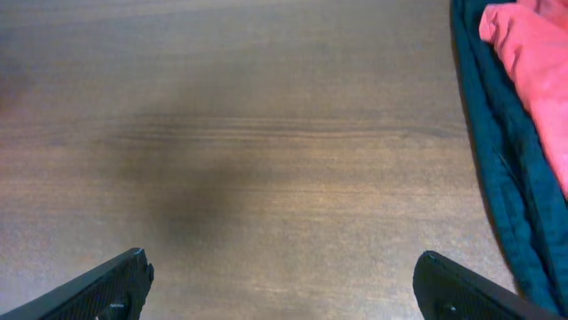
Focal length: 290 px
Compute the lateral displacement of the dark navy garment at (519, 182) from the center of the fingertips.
0.242 metres to the right
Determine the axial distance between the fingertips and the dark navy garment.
0.185 metres
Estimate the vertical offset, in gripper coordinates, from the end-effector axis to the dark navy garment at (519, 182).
0.071 metres down
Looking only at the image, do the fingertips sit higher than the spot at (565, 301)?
yes
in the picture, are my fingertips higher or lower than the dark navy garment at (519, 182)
lower
